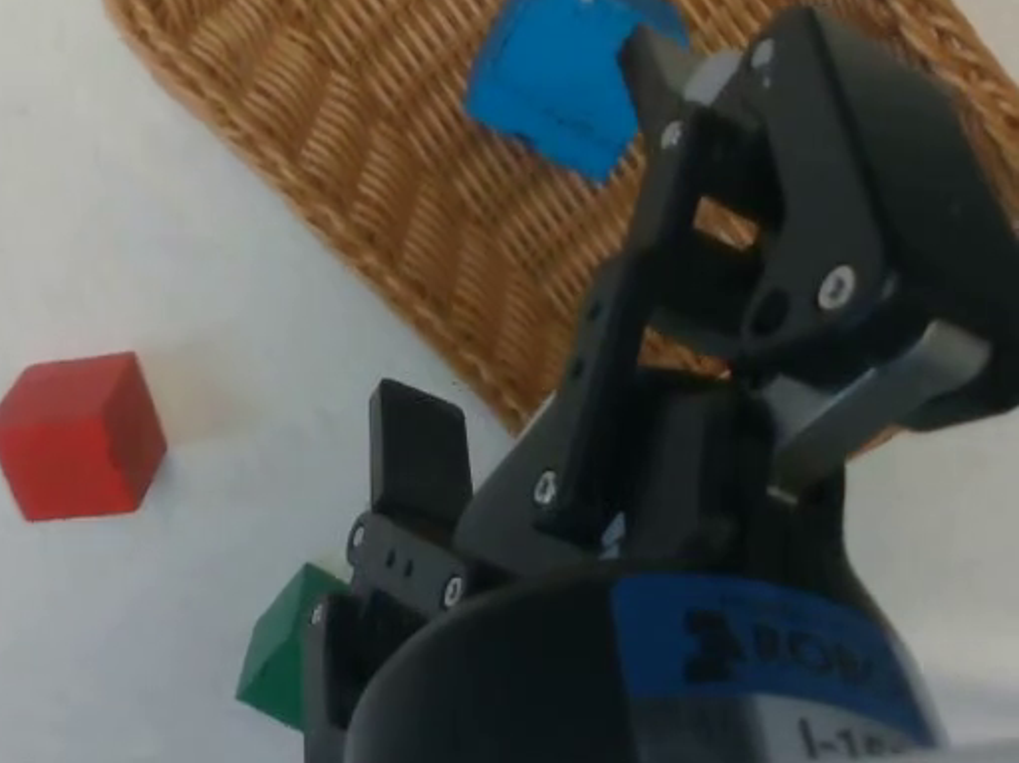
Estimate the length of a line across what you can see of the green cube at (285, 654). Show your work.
Physical size ~ 6.8 cm
Edges: (267, 714), (313, 566)
Apparent size = sqrt((313 - 267)**2 + (714 - 566)**2) = 155 px
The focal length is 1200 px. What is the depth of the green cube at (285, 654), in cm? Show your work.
Depth = focal length * physical size / apparent size = 1200 * 6.8 / 155 = 52.6 cm
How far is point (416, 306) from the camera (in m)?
0.406
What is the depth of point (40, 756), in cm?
64.8
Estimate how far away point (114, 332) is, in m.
0.501
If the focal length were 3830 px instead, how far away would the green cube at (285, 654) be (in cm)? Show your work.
Depth = focal length * physical size / apparent size = 3830 * 6.8 / 155 = 168.0 cm
